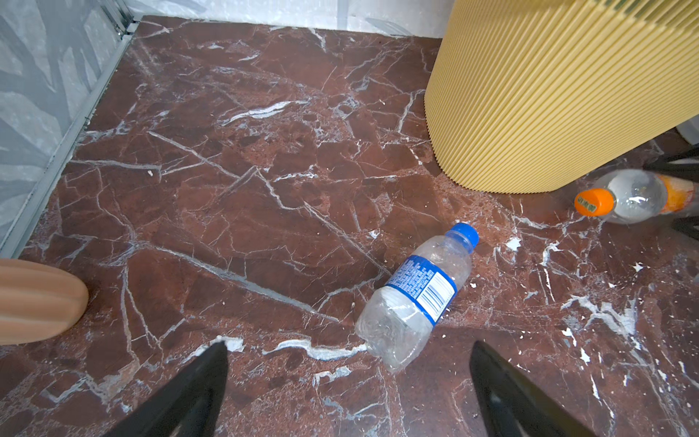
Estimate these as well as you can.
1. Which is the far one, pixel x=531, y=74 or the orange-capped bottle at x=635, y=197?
The orange-capped bottle at x=635, y=197
